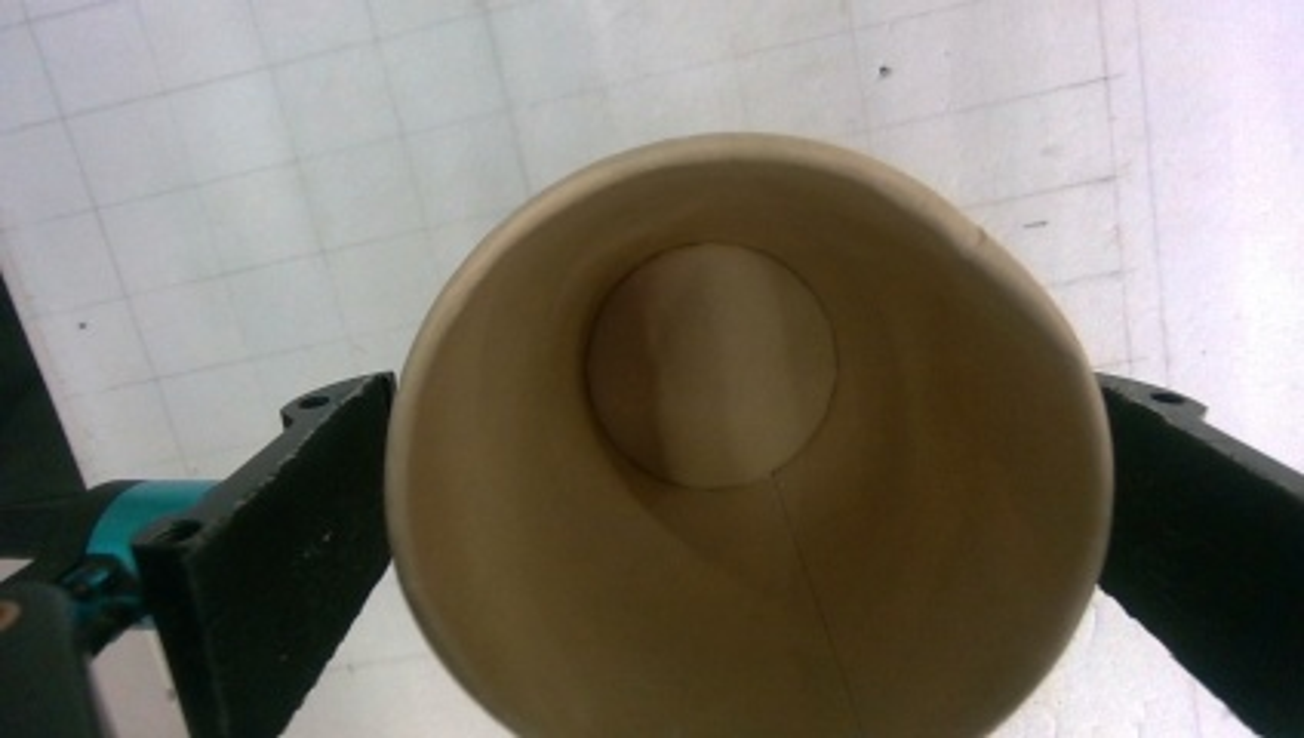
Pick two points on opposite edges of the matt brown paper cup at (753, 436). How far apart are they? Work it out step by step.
Physical size ≈ 6.6 cm
Edge pixels: (392, 436), (1105, 436)
Size in the image = 1105 − 392 = 713 px
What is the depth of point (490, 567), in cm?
8.3
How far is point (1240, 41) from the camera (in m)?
0.130
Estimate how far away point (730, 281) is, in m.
0.140
